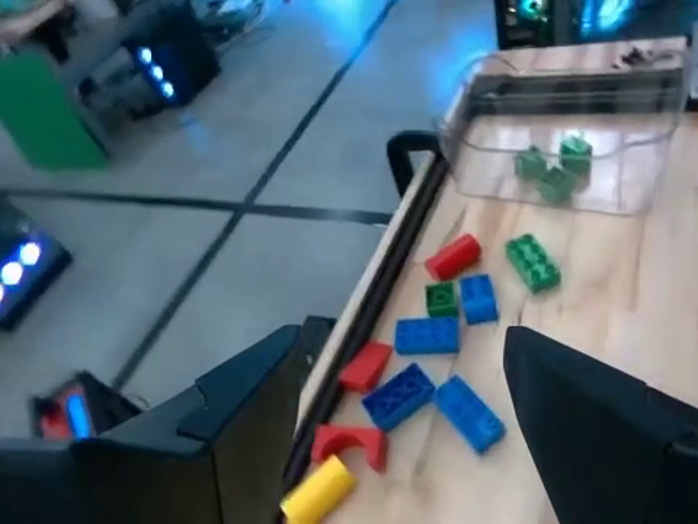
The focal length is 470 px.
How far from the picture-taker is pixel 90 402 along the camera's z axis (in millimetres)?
1236

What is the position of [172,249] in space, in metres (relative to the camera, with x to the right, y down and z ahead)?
(-0.839, -0.058, 2.267)

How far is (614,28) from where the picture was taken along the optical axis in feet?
6.141

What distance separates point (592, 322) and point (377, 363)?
8.27 inches

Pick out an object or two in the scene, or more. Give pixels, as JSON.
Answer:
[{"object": "clear container", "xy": [564, 139]}]

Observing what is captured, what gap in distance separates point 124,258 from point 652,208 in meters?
2.344

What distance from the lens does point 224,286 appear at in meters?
1.976

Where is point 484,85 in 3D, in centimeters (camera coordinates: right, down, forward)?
(21.0, -27.3, 72.0)

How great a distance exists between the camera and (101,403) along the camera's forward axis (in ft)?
4.180

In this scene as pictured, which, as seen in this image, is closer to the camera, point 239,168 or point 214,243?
point 214,243

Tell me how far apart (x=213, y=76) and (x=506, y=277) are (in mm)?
3514

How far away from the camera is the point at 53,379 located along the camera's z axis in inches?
76.67

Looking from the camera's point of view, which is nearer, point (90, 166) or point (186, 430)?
point (186, 430)

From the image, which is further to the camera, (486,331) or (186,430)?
(486,331)

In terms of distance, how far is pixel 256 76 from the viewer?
3308 millimetres

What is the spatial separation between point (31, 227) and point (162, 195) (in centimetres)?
64.1

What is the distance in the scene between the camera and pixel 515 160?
0.521 meters

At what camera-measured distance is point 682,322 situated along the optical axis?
40.9cm
